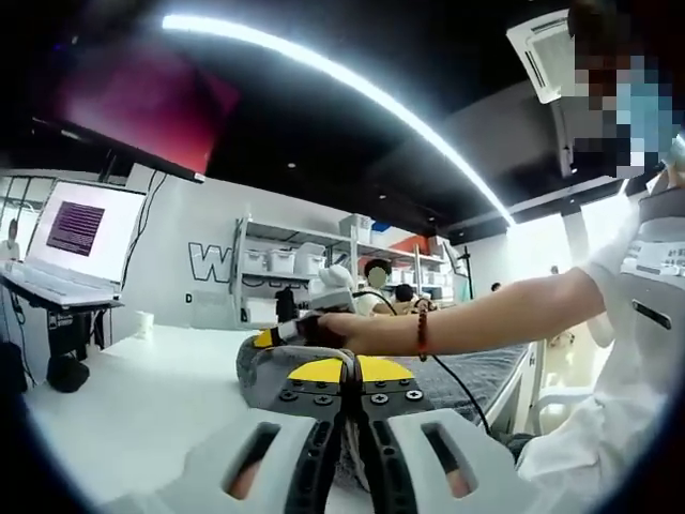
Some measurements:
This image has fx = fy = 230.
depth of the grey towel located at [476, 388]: 0.8 ft
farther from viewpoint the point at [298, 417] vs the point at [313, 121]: the point at [313, 121]
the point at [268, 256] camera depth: 8.2 ft
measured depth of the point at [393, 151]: 9.5 ft
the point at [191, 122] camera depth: 1.3 ft
